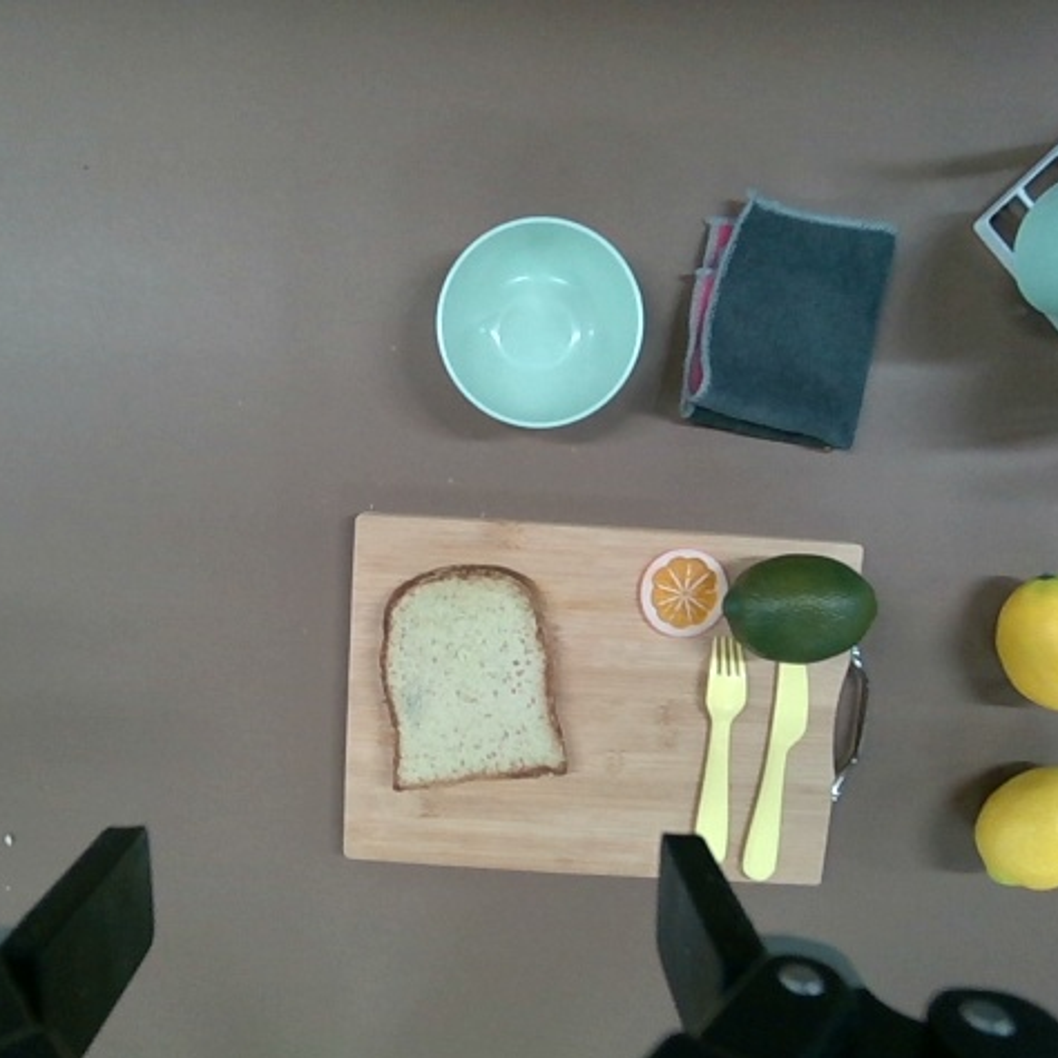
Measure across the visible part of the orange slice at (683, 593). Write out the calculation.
Physical size ≈ 5.7 cm
Edges: (683, 550), (683, 637)
Apparent size = 637 − 550 = 87 px
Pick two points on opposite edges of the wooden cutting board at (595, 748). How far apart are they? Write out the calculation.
Physical size ≈ 23.9 cm
Edges: (589, 874), (608, 530)
Apparent size = √((608 − 589)² + (874 − 530)²) = 345 px
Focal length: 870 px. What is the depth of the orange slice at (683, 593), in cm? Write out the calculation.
Distance = focal length × physical size ÷ apparent size = 870 × 5.7 ÷ 87 = 57.0 cm
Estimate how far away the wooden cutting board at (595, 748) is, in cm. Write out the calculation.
Distance = focal length × physical size ÷ apparent size = 870 × 23.9 ÷ 345 = 60.3 cm
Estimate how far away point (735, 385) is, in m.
0.527
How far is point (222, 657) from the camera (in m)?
0.588
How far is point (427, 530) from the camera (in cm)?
56.2
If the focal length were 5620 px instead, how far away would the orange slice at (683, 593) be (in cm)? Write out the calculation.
Distance = focal length × physical size ÷ apparent size = 5620 × 5.7 ÷ 87 = 368.2 cm
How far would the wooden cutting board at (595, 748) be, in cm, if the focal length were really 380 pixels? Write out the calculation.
Distance = focal length × physical size ÷ apparent size = 380 × 23.9 ÷ 345 = 26.3 cm
